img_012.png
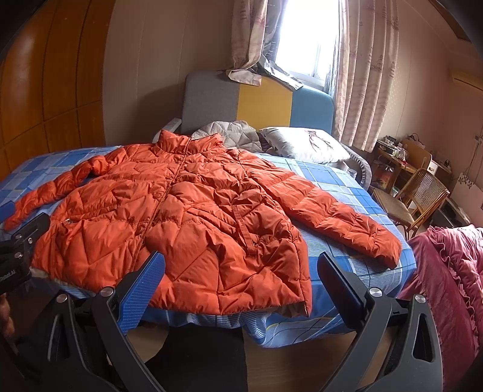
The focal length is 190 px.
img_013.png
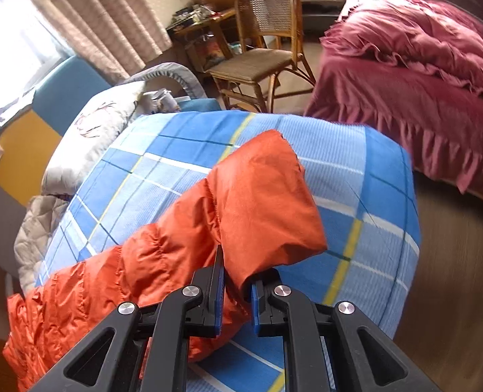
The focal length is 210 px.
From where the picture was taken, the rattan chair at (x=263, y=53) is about 77.8 centimeters away.
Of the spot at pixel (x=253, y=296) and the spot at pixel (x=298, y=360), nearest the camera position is the spot at pixel (x=298, y=360).
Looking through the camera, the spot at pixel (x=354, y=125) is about 21.4 centimeters away.
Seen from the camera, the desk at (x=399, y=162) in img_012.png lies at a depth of 120.7 centimeters.
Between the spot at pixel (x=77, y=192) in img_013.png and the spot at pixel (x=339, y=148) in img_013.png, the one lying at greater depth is the spot at pixel (x=77, y=192) in img_013.png.
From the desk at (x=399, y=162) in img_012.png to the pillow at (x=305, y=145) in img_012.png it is 111.5 centimeters.
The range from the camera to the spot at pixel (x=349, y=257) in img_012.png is 30.5 centimeters.
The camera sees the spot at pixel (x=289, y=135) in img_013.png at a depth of 22.4 centimeters.
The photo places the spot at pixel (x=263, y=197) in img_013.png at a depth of 9.3 centimeters.
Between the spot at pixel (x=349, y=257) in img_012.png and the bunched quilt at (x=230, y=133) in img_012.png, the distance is 93.6 centimeters.
